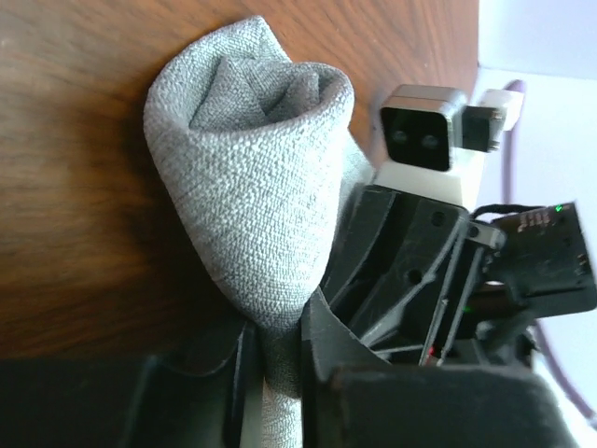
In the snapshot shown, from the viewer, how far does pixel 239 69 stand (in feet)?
0.323

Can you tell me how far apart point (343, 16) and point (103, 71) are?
113 millimetres

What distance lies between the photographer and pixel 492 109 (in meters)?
0.181

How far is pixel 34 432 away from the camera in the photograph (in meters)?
0.029

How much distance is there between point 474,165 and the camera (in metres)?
0.202

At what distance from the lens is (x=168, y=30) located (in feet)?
0.269

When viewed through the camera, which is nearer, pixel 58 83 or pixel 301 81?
pixel 58 83

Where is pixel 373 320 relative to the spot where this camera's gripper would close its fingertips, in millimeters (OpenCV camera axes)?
(40, 18, 18)

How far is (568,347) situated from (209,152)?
2.599 feet

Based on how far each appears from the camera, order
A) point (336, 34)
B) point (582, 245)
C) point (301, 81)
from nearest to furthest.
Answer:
point (301, 81)
point (336, 34)
point (582, 245)

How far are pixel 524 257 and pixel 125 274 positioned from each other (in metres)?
0.230

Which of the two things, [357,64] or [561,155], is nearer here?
[357,64]

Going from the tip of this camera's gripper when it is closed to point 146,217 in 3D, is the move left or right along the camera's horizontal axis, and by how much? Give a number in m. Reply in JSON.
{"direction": "left", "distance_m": 0.032}

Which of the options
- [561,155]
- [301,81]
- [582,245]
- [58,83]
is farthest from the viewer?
[561,155]

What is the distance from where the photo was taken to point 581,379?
64.0 cm

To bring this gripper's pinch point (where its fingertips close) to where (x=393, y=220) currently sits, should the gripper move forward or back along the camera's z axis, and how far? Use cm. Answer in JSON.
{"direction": "forward", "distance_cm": 5.1}

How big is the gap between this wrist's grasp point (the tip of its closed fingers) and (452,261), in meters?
0.088

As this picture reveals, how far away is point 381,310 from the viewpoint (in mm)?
168

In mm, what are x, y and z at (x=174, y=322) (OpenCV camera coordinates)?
(-41, 30, 114)

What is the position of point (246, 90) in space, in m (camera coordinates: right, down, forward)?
(-0.016, -0.038, 0.100)

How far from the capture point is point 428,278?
0.577 ft

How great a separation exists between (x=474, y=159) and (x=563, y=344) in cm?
64.0

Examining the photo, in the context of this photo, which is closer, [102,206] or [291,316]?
[102,206]

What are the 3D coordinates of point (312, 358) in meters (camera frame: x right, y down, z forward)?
(0.001, 0.026, 0.072)

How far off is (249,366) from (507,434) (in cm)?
6.5

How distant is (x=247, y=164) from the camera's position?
3.20 inches

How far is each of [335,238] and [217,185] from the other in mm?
125
